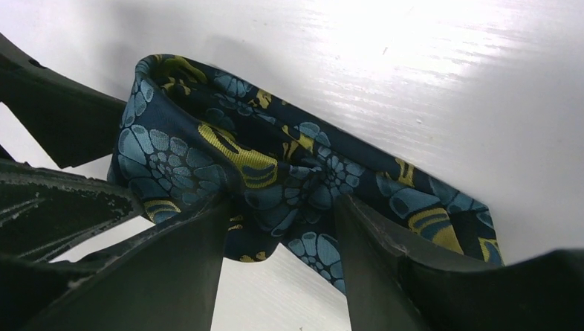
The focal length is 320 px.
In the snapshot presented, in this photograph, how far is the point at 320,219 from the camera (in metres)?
0.164

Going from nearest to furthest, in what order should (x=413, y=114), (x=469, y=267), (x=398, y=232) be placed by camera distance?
(x=469, y=267)
(x=398, y=232)
(x=413, y=114)

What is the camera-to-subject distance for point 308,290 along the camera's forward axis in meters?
0.188

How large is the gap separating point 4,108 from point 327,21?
38.7 centimetres

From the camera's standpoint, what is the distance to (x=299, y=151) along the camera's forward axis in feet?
0.529

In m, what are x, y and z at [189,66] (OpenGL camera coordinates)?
(-0.055, 0.053, -0.170)

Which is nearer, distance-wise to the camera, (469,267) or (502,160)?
(469,267)

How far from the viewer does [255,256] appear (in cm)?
15.4

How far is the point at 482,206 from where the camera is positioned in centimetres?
13.2

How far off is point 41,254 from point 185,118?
8.4 cm

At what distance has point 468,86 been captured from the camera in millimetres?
128

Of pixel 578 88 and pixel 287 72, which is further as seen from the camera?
pixel 287 72

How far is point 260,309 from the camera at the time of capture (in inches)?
8.32

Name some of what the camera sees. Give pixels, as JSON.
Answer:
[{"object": "looped tie", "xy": [183, 155]}]

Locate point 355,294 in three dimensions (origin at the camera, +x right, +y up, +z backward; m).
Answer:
(0.022, -0.045, -0.113)

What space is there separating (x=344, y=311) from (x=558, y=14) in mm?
162

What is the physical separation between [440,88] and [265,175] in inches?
3.19

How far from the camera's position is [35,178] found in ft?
0.400
